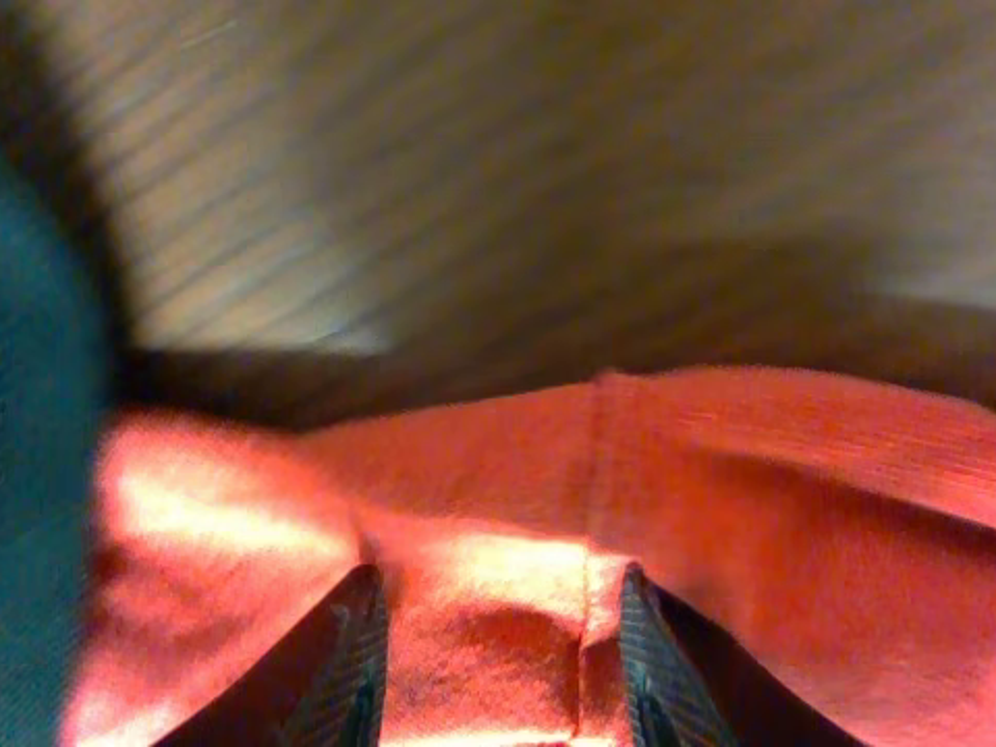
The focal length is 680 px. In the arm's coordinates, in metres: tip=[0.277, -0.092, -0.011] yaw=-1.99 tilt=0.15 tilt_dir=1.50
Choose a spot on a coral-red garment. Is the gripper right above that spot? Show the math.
Coral-red garment: at (882, 526)
Spot straight below the gripper: (512, 579)
Offset right in the picture ≈ 0.050 m
Offset up in the picture ≈ 0.015 m
Picture right, in the arm's axes = (cos(yaw), sin(yaw)) = (cos(-1.99), sin(-1.99)) = (-0.407, -0.913)
Picture up, in the arm's axes = (-sin(yaw), cos(yaw)) = (0.913, -0.407)
Move = offset right × picture right + offset up × picture up = 0.050 × (-0.407, -0.913) + 0.015 × (0.913, -0.407) = (-0.007, -0.052) m
Target = tip + move = (0.277, -0.092) + (-0.007, -0.052) = (0.270, -0.144) m
Distance to move = √((-0.007)² + (-0.052)²) = 0.052 m
Lined up (within 0.02 m)? 0.052 ≥ 0.02, so no
